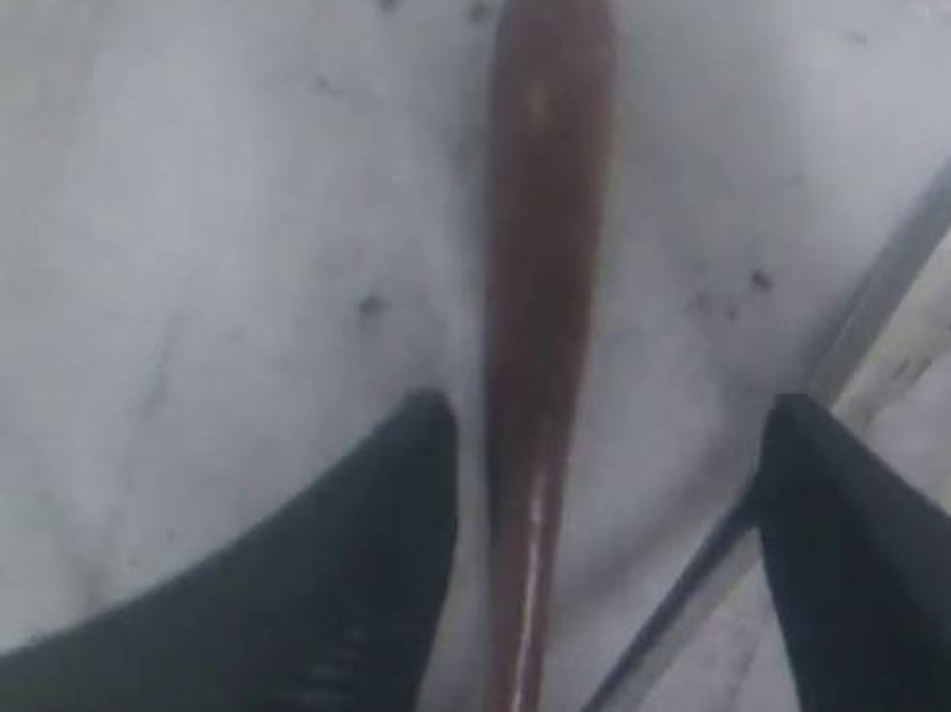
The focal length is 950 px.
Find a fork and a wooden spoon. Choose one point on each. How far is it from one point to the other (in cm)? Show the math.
Fork: at (932, 268), depth ≈ 13.2 cm
Wooden spoon: at (546, 191), depth ≈ 12.0 cm
Difference in the image plane ≈ 5.4 cm
Depth difference = 13.2 - 12.0 = 1.2 cm
Straight-line distance = √(difference in the image plane² + depth difference²) = √(5.4² + 1.2²) = 5.5 cm
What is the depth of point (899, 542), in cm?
8.1
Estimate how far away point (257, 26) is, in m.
0.119
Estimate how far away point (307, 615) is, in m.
0.067
